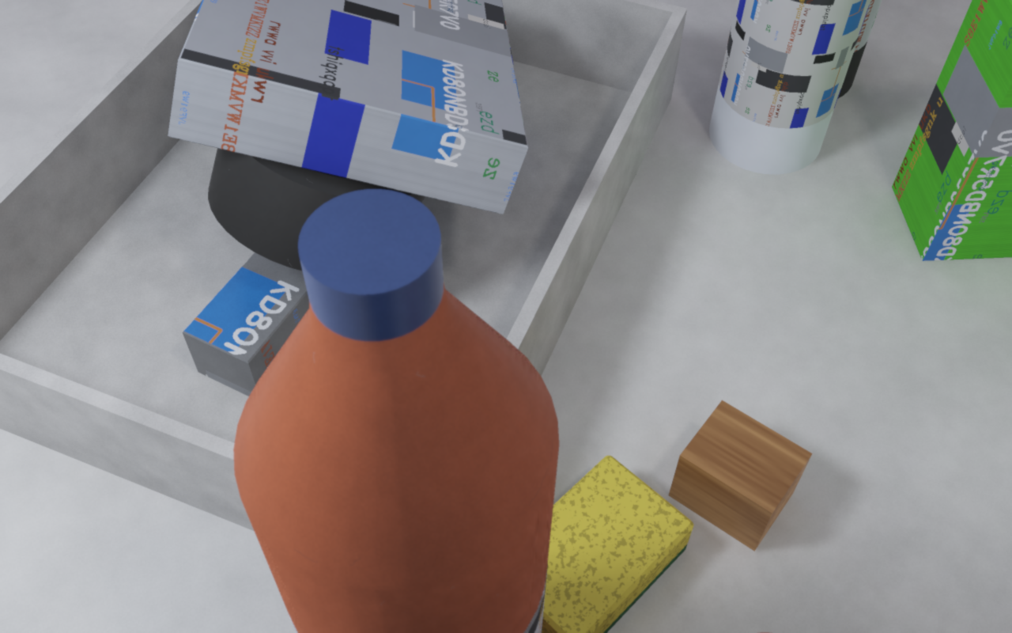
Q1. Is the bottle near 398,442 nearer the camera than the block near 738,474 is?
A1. yes

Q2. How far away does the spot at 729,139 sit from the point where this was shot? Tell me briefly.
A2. 66.8 cm or so.

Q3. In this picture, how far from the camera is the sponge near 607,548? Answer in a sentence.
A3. It's roughly 47.7 cm from the lens.

